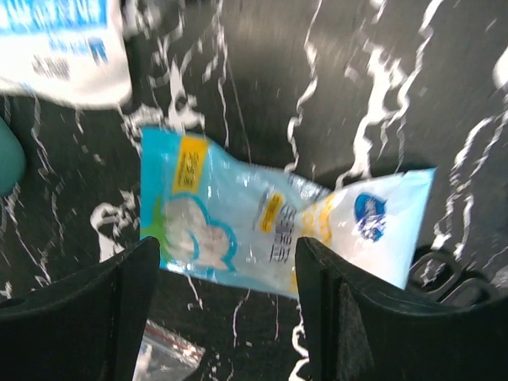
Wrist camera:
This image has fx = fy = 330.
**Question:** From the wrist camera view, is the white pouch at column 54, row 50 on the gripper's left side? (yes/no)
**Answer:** Yes.

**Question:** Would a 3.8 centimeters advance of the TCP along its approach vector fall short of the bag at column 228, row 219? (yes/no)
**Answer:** No.

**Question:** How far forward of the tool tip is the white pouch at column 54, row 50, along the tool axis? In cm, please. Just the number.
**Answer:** 6.7

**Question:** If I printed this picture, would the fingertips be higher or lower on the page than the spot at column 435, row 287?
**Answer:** Higher.

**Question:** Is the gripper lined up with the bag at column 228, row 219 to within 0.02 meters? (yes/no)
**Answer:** Yes.

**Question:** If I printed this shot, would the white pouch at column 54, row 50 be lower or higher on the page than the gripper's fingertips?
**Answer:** Higher.

